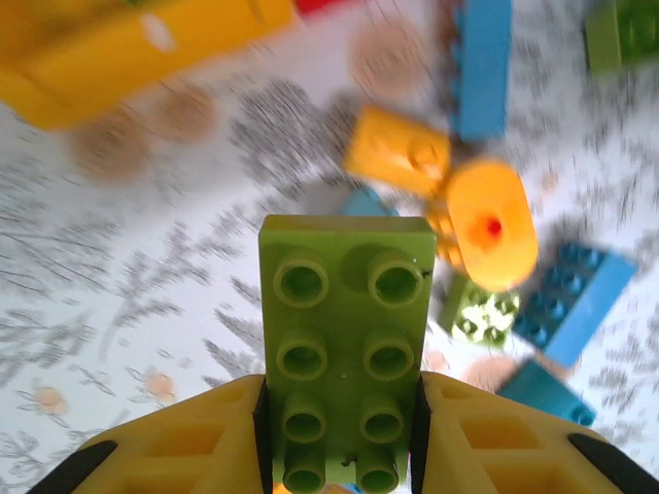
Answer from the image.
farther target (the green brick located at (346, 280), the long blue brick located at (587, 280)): the long blue brick
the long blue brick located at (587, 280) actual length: 5.9 cm
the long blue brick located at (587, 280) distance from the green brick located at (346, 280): 18.2 cm
